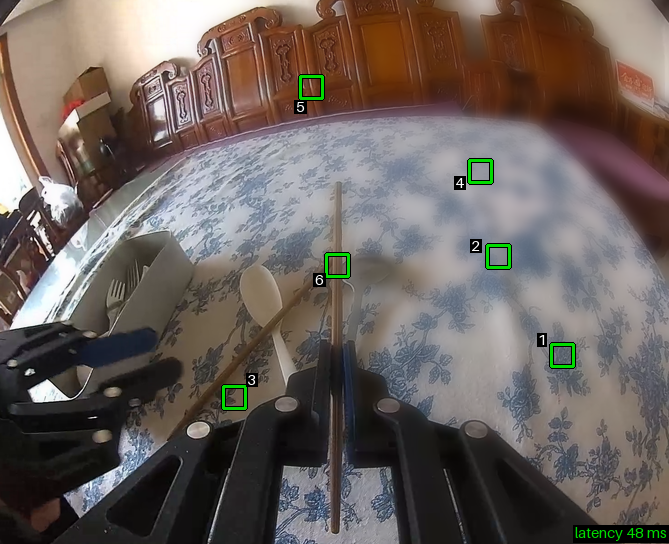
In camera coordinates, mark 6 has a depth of 160 millimeters.
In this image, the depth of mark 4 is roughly 329 millimeters.
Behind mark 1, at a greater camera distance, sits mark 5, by 953 millimeters.
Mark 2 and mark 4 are 173 millimeters apart.
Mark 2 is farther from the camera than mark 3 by 40 millimeters.
